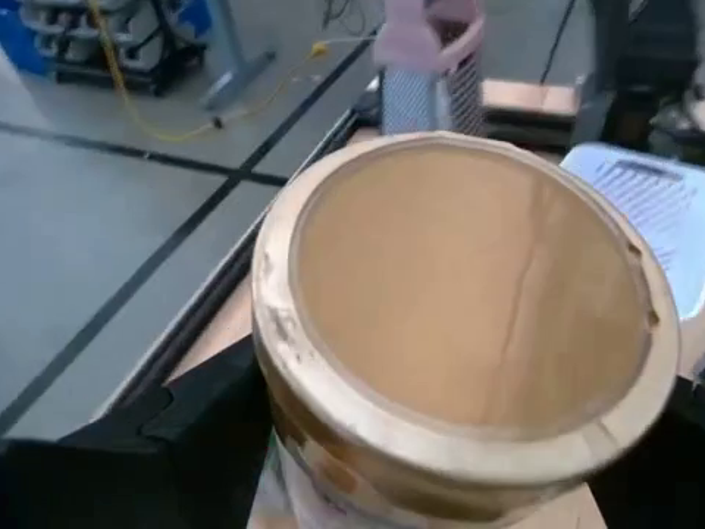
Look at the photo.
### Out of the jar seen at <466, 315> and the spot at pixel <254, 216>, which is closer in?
the jar seen at <466, 315>

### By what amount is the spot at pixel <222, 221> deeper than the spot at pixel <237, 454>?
192 centimeters

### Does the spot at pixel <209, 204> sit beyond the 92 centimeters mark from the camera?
yes

